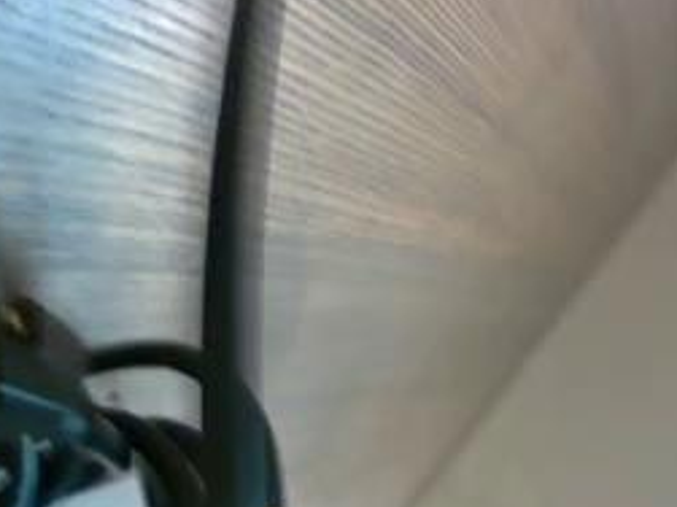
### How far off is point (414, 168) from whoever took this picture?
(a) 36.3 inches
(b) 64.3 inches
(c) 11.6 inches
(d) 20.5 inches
c

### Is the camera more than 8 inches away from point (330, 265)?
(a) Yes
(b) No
a

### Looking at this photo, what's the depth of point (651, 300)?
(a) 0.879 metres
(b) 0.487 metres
a

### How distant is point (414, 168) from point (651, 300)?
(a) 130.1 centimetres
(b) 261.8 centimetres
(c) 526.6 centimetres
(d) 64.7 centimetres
d

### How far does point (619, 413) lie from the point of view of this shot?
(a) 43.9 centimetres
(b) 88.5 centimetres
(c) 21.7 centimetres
b

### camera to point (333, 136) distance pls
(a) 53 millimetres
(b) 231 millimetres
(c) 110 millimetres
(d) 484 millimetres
b

